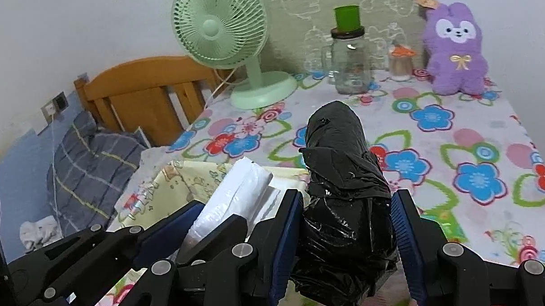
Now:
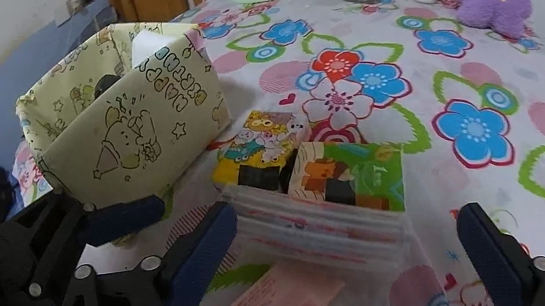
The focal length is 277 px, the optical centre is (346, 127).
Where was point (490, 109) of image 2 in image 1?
[483, 163]
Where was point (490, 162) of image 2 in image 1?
[495, 198]
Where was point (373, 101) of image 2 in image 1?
[412, 182]
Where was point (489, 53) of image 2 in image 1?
[467, 117]
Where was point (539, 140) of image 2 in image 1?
[518, 172]
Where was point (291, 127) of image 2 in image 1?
hidden
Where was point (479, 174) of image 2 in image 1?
[491, 207]
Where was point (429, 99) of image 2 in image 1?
[444, 169]
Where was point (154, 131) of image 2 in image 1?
hidden
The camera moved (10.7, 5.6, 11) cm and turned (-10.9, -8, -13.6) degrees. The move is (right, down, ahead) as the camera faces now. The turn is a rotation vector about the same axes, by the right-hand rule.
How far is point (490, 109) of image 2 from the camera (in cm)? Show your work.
Match in image 1: (483, 163)
Lens distortion: too large to triangulate
Depth ~ 25.1 cm
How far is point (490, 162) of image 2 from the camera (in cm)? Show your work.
Match in image 1: (495, 198)
Lens distortion: too large to triangulate
Depth ~ 20.4 cm
